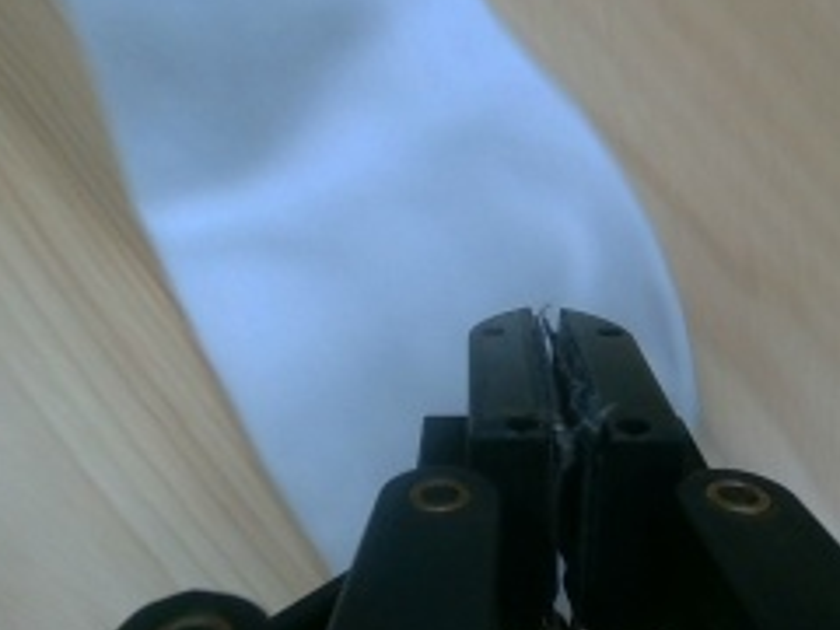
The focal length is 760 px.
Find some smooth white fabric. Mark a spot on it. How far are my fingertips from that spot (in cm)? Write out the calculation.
Where the fingertips would meet: at (527, 386), depth ≈ 11.2 cm
Smooth white fabric: at (379, 187), depth ≈ 14.0 cm
Ahead = object depth - fingertip depth = 14.0 - 11.2 = 2.8 cm
Right of the fingertips ≈ -2.5 cm
Down from the fingertips ≈ -3.5 cm
Straight-line distance = √(ahead² + right² + down²) = √(2.8² + (-2.5)² + (-3.5)²) = 5.1 cm
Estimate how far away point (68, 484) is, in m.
0.122
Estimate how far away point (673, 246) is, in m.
0.152
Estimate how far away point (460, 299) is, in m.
0.131
